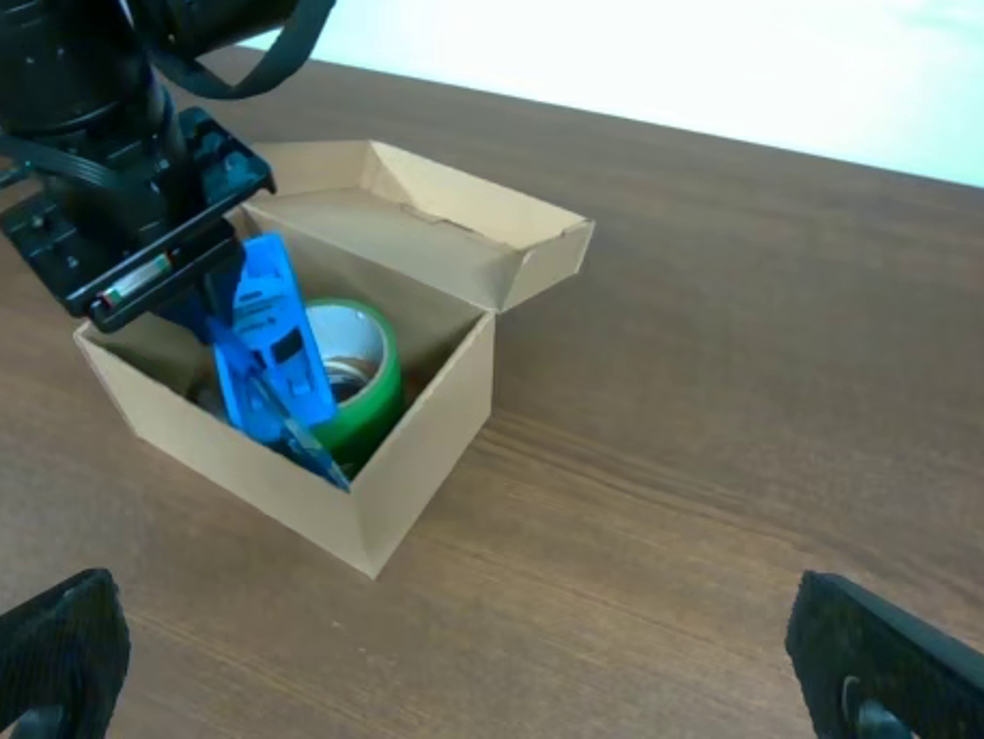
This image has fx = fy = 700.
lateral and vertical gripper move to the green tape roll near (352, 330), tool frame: left by 7.0 centimetres, down by 9.7 centimetres
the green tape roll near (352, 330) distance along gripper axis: 32.2 centimetres
